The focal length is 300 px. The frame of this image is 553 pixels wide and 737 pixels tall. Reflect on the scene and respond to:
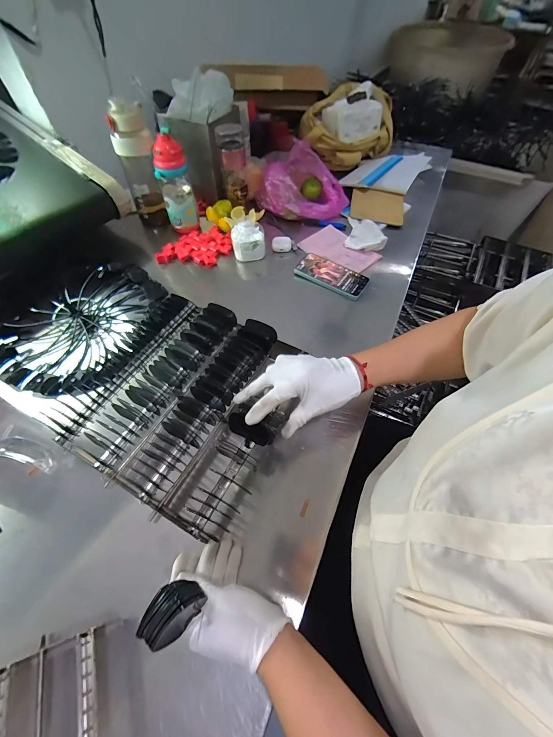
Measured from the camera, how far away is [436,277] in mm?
1225

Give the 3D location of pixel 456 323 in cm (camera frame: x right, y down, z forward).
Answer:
(23.8, -6.0, 39.9)

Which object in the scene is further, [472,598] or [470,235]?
[470,235]

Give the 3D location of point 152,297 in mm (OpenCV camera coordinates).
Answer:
(-306, -176, 747)

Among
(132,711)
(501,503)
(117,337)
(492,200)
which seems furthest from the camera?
(492,200)

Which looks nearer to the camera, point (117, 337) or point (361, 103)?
point (117, 337)

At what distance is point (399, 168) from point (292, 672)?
3.794 feet

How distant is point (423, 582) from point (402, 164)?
3.500 feet

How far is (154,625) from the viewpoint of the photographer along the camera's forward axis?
281mm

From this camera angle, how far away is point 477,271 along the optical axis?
1178 mm

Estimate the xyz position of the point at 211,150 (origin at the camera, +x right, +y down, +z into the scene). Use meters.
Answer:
(-0.159, -0.535, 0.741)

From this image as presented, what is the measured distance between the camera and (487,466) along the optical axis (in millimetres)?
224

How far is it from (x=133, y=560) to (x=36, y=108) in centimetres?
101.2

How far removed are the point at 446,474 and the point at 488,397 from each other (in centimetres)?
8.1

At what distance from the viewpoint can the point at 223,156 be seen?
2.352 feet

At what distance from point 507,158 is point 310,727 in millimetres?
1924

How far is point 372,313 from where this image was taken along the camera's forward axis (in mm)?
948

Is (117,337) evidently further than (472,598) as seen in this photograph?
Yes

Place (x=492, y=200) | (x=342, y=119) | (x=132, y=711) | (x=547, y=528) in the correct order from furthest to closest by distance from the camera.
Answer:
1. (x=492, y=200)
2. (x=342, y=119)
3. (x=132, y=711)
4. (x=547, y=528)

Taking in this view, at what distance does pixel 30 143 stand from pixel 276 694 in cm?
110.0

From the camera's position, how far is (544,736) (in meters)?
0.14

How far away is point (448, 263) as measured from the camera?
121.4 centimetres

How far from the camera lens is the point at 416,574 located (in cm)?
22.0
